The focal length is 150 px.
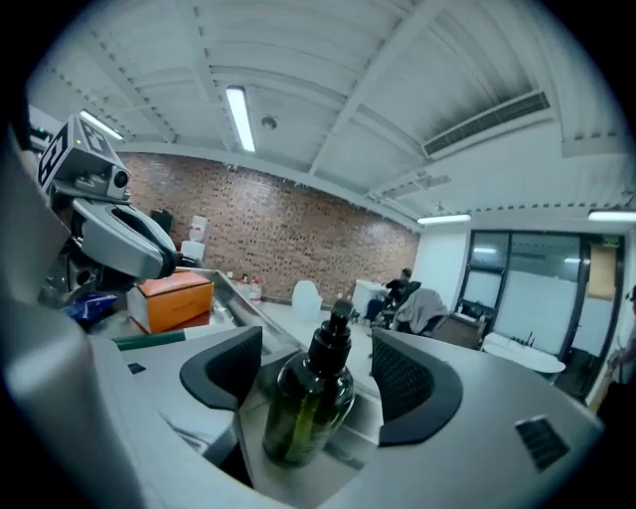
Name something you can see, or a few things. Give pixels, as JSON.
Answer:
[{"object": "bottle", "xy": [309, 399]}]

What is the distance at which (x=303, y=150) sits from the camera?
9.479ft

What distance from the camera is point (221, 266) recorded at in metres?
3.221

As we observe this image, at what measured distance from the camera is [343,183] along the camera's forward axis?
374.7 centimetres

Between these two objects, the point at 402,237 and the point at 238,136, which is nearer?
the point at 238,136

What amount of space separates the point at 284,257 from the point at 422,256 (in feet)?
15.207

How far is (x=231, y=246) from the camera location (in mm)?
3238

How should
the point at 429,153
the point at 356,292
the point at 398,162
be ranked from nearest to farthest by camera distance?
the point at 429,153 < the point at 398,162 < the point at 356,292

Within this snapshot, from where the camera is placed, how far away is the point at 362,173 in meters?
3.180

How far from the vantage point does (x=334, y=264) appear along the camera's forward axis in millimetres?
3990

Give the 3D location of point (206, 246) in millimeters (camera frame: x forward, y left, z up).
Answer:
(3071, 2502, 292)

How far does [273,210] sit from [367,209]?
8.539ft

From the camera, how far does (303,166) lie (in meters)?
3.435

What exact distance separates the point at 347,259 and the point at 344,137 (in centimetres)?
289.7

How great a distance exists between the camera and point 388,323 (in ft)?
7.072

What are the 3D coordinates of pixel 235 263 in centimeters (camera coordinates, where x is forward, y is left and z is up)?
(330.7, 184.8, -12.8)

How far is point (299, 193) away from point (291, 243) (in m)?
1.256

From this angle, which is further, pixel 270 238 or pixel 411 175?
pixel 270 238
